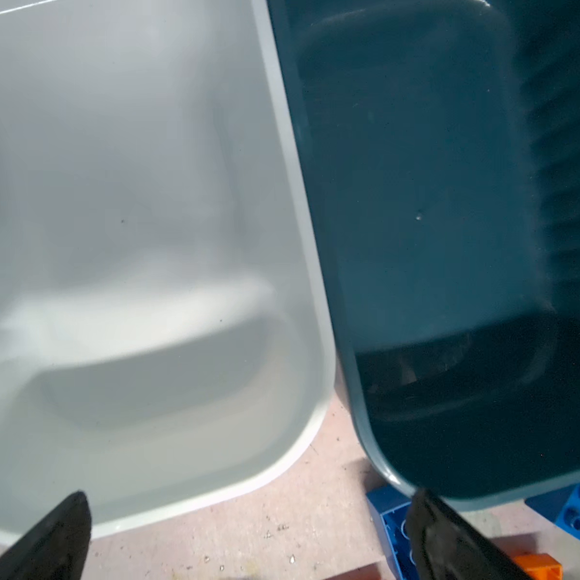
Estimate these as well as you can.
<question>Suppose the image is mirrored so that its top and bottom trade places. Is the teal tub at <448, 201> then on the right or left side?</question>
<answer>right</answer>
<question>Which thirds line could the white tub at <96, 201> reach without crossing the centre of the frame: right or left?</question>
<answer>left</answer>
